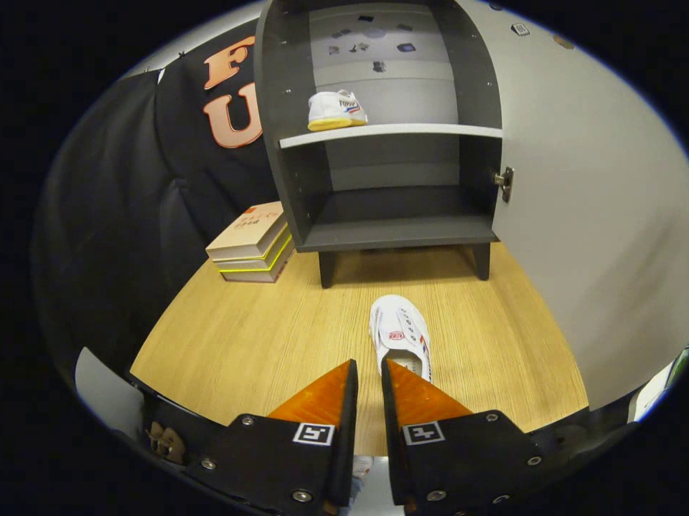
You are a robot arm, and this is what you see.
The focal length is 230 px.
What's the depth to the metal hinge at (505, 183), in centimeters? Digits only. 27.0
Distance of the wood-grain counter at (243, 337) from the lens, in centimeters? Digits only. 40.3
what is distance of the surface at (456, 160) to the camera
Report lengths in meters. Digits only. 0.528
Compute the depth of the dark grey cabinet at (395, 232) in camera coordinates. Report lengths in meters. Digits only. 0.408
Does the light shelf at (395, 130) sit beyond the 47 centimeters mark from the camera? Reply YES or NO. NO.
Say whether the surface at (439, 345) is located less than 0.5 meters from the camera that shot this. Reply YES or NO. YES.
